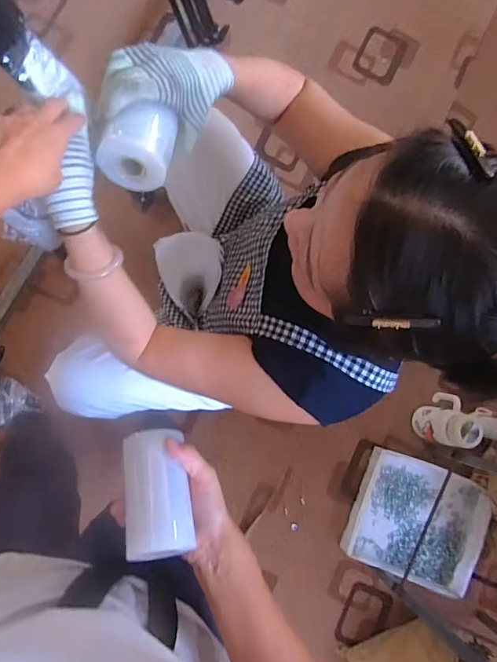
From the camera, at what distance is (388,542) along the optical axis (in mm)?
1318

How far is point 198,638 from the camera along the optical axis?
0.415 meters

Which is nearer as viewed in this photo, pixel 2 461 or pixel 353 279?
pixel 353 279

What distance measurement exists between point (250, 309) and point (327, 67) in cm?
119.3

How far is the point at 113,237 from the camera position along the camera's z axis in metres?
1.107

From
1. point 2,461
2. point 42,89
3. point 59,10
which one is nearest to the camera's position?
point 42,89

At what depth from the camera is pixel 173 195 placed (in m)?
1.032

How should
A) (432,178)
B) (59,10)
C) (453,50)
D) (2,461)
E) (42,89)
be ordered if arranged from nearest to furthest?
(432,178), (42,89), (2,461), (59,10), (453,50)

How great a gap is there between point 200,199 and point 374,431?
855 mm

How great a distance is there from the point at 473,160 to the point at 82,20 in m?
1.439

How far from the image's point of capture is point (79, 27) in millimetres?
1305

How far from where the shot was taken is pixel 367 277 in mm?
309

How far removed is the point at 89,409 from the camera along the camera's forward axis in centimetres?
81.2

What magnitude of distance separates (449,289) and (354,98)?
133.0 centimetres

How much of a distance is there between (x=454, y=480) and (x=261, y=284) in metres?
1.115

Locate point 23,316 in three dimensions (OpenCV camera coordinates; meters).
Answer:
(-0.628, -0.042, 1.232)

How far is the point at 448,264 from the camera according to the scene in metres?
0.286

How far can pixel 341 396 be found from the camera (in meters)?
0.556

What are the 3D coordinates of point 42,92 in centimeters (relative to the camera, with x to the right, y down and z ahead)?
(-21.6, -25.0, 46.4)

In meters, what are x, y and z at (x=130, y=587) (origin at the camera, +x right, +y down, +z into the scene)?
(-0.114, 0.248, 0.429)

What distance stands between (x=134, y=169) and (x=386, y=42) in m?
1.356

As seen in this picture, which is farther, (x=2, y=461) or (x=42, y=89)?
(x=2, y=461)

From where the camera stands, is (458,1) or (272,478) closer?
(272,478)
